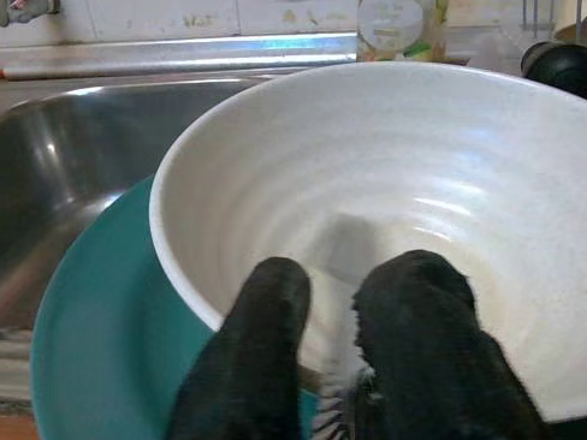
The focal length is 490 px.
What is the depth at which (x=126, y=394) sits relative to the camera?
0.14 meters

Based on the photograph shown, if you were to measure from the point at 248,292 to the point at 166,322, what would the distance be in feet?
0.33

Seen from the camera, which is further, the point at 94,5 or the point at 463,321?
the point at 94,5

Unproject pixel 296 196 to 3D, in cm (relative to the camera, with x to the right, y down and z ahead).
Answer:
(0.1, -0.9, 19.3)

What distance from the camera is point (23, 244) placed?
505mm

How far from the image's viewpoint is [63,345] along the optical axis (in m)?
0.15

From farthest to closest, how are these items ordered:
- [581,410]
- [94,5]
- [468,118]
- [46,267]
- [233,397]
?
[94,5] > [46,267] > [468,118] > [581,410] > [233,397]

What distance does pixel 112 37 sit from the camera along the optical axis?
1.919 ft

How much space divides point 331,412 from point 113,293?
0.361 ft

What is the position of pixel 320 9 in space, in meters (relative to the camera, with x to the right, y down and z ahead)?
(0.029, -0.230, 0.531)

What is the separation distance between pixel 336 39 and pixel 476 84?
37.0 cm

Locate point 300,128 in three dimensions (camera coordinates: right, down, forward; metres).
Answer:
(0.003, -0.037, 0.195)

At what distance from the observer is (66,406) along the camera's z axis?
13.2cm

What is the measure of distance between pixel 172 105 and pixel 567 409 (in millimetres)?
492

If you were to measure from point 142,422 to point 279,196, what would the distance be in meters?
0.09

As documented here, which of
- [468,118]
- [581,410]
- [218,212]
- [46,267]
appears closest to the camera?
[581,410]

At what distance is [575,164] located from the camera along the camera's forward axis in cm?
16.9

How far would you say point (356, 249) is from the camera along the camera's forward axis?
18.6cm

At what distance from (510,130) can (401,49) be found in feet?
0.84

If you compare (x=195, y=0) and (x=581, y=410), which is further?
(x=195, y=0)

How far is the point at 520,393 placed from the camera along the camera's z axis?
0.06 meters

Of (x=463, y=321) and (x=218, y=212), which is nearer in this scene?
(x=463, y=321)

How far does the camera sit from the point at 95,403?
5.42 inches
